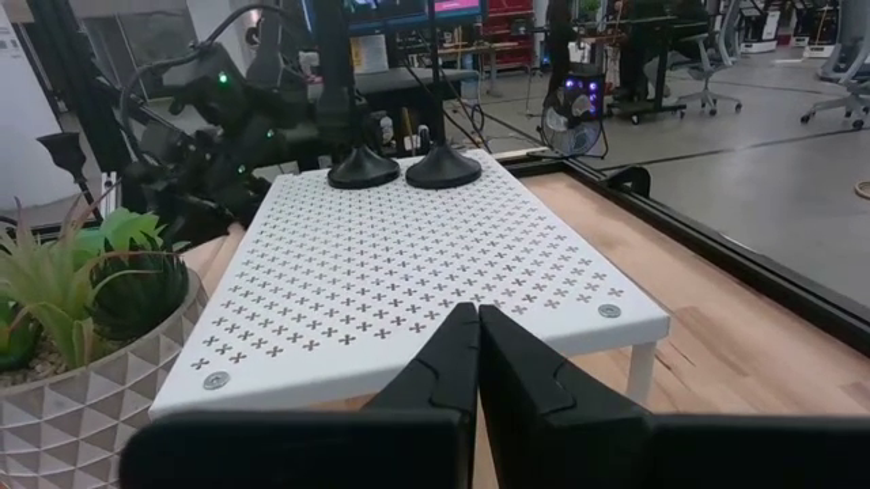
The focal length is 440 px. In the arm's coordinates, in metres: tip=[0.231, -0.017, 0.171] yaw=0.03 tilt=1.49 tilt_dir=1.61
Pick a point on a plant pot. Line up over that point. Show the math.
Plant pot: at (74, 413)
Going straight down, the gripper lands at: (486, 477)
Offset right in the picture ≈ -0.202 m
Offset up in the picture ≈ 0.071 m
Picture right, in the arm's axes = (cos(yaw), sin(yaw)) = (cos(0.03), sin(0.03)) = (1.000, 0.030)
Picture up, in the arm's axes = (-sin(yaw), cos(yaw)) = (-0.030, 1.000)
Move = offset right × picture right + offset up × picture up = -0.202 × (1.000, 0.030) + 0.071 × (-0.030, 1.000) = (-0.204, 0.065) m
Target = tip + move = (0.231, -0.017) + (-0.204, 0.065) = (0.027, 0.048) m
Distance to move = √((-0.204)² + 0.065²) = 0.214 m
Lined up before moving (within 0.02 m)? 0.214 ≥ 0.02, so no
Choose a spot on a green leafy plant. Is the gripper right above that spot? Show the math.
Green leafy plant: at (137, 300)
Going straight down, the gripper lands at: (486, 477)
Offset right in the picture ≈ -0.180 m
Offset up in the picture ≈ 0.111 m
Picture right, in the arm's axes = (cos(yaw), sin(yaw)) = (cos(0.03), sin(0.03)) = (1.000, 0.030)
Picture up, in the arm's axes = (-sin(yaw), cos(yaw)) = (-0.030, 1.000)
Move = offset right × picture right + offset up × picture up = -0.180 × (1.000, 0.030) + 0.111 × (-0.030, 1.000) = (-0.183, 0.106) m
Target = tip + move = (0.231, -0.017) + (-0.183, 0.106) = (0.048, 0.089) m
Distance to move = √((-0.183)² + 0.106²) = 0.211 m
Lined up (within 0.02 m)? 0.211 ≥ 0.02, so no
